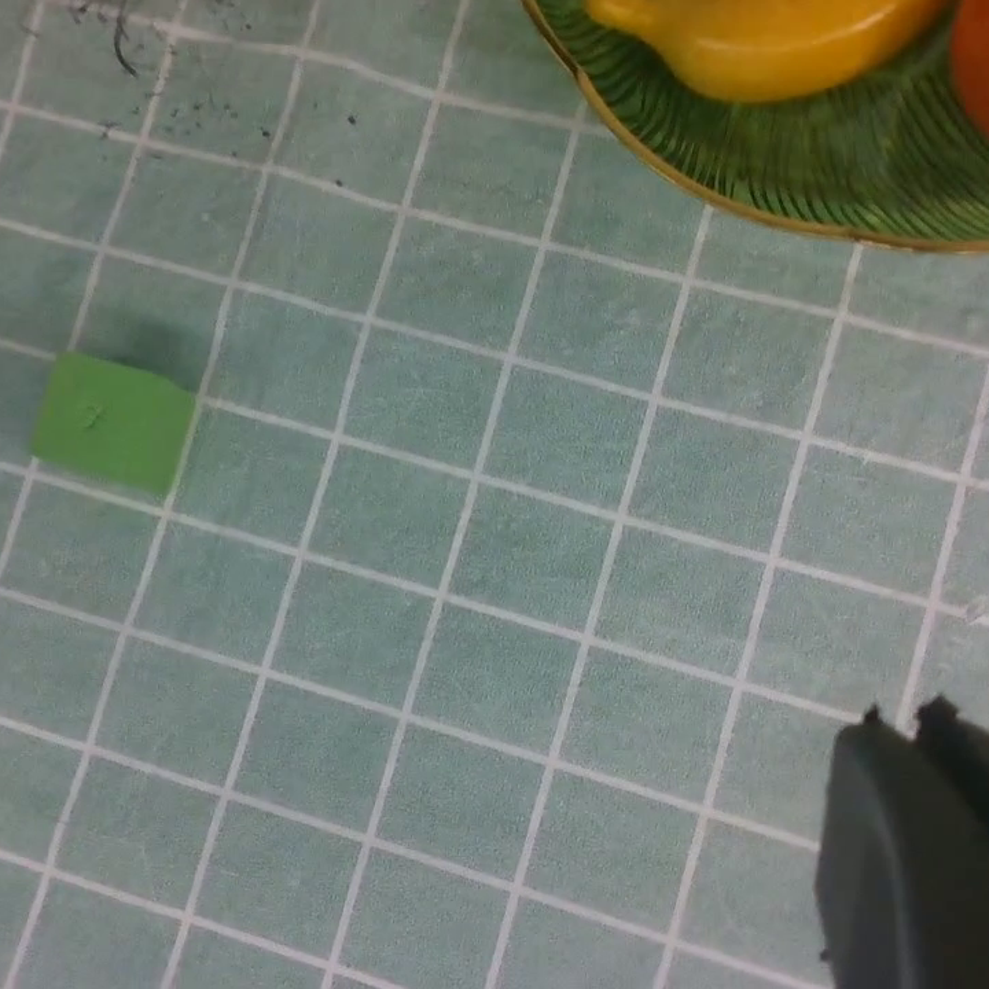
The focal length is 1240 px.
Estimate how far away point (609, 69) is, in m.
0.388
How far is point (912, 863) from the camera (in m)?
0.086
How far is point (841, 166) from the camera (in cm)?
39.4
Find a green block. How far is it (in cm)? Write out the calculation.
Pixel: (114, 421)
Opposite edges: (41, 406), (187, 444)
Size in pixels = sqrt((187 - 41)**2 + (444 - 406)**2) = 151 px
True size ~ 4.7 cm
Depth = focal length * true size / size in pixels = 1240 * 4.7 / 151 = 38.6 cm
